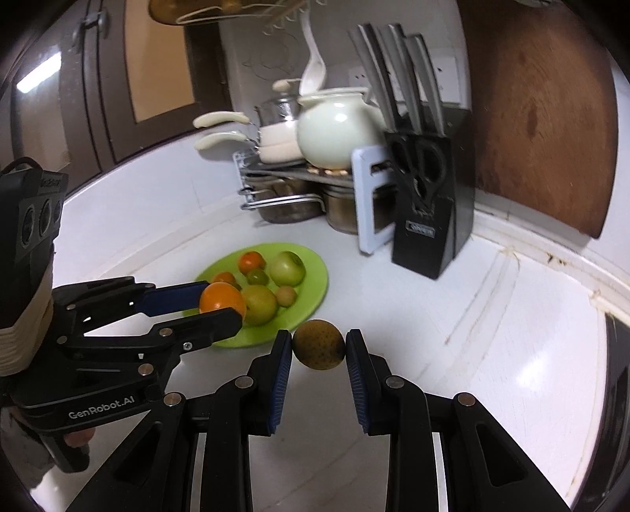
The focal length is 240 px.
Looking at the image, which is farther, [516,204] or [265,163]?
[265,163]

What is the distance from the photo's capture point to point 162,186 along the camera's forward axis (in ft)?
1.535

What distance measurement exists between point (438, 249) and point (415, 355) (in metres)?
0.143

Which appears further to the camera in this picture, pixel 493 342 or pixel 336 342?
pixel 493 342

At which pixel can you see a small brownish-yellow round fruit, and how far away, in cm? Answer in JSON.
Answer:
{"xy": [318, 345], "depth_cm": 11.2}

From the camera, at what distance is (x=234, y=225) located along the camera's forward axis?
572 mm

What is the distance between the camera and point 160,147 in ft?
1.529

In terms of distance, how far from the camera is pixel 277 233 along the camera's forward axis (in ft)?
1.641

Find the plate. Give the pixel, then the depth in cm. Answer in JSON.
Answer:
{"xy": [315, 276], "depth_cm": 33.6}

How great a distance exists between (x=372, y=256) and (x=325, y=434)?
27.6cm

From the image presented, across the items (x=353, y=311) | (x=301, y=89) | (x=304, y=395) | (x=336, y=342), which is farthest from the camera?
(x=301, y=89)

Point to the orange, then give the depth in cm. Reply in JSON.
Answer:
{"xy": [221, 301], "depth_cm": 13.9}

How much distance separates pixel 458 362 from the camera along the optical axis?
0.696 ft

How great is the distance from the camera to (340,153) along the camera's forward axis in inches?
12.61

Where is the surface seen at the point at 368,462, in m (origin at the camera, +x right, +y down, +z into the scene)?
(0.042, 0.160, 0.152)

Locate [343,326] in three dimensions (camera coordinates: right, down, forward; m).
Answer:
(0.029, 0.066, 0.280)

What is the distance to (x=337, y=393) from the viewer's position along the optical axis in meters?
0.213

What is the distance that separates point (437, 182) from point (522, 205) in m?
0.237

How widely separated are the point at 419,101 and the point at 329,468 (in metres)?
0.352

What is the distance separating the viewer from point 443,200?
0.852 feet
